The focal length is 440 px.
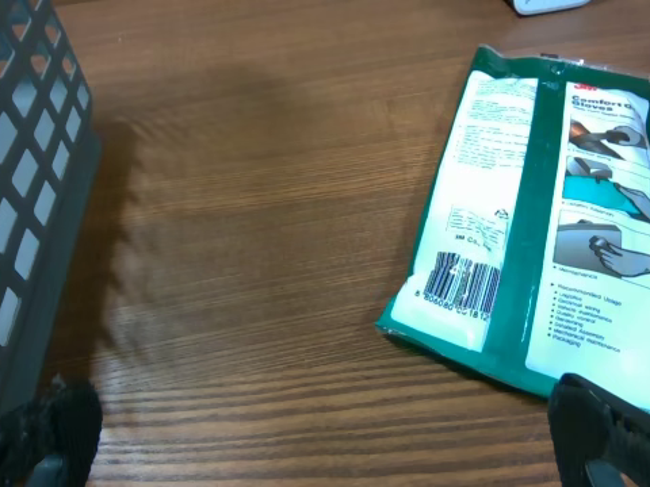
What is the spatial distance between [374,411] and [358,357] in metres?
0.03

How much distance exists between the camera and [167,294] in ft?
0.88

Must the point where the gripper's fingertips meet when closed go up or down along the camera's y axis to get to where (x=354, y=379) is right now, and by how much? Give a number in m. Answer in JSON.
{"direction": "down", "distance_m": 0.036}

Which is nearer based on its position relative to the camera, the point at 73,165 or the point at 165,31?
the point at 73,165

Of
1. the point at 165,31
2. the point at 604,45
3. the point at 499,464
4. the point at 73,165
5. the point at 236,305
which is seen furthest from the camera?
the point at 165,31

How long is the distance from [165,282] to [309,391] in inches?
4.56

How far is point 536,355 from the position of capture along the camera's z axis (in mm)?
211

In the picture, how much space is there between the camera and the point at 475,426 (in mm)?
206

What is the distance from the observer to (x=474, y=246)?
0.25 m

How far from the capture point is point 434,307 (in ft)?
0.75

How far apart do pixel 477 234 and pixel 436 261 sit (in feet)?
0.10

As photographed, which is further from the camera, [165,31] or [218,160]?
[165,31]

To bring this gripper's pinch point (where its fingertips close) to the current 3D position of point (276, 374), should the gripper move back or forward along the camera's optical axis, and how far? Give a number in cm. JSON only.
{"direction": "forward", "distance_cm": 13.6}

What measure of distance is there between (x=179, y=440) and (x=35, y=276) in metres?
0.12

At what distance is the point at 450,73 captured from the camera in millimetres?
379

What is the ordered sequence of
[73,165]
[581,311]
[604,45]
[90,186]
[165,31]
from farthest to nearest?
[165,31] → [604,45] → [90,186] → [73,165] → [581,311]

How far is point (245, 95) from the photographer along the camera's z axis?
38.7 centimetres

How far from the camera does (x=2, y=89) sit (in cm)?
21.6

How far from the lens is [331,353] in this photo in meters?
0.23

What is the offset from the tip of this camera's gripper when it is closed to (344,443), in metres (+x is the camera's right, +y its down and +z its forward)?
(0.009, 0.061, 0.112)

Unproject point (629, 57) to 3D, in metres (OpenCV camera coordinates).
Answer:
(0.262, -0.160, 0.372)

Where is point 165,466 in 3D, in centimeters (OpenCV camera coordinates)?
(-7.6, 10.6, 20.8)

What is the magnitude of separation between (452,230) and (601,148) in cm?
12.4

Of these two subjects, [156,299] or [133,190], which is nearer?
[156,299]

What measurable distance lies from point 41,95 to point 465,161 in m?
0.26

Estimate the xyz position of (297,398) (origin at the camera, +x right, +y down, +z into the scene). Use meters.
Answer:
(-0.014, 0.079, 0.222)

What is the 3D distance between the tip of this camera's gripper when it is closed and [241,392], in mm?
145
